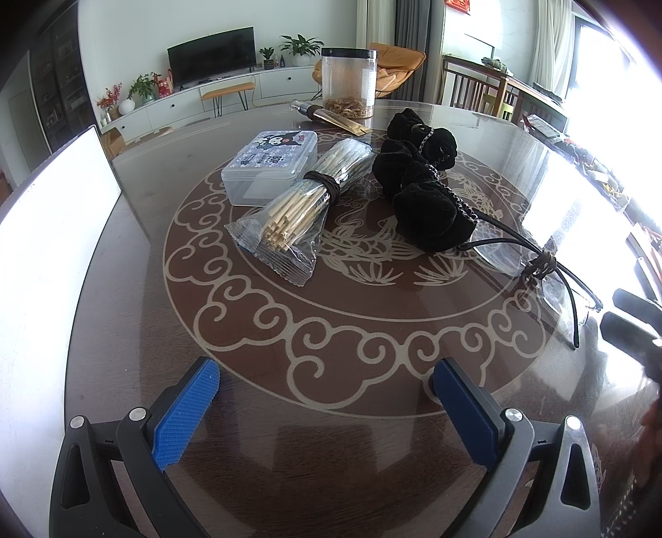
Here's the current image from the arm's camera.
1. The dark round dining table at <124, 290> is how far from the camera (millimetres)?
It's 140 millimetres away.
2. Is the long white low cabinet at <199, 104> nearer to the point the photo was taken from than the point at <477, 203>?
No.
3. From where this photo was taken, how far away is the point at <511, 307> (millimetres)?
Its depth is about 130 millimetres.
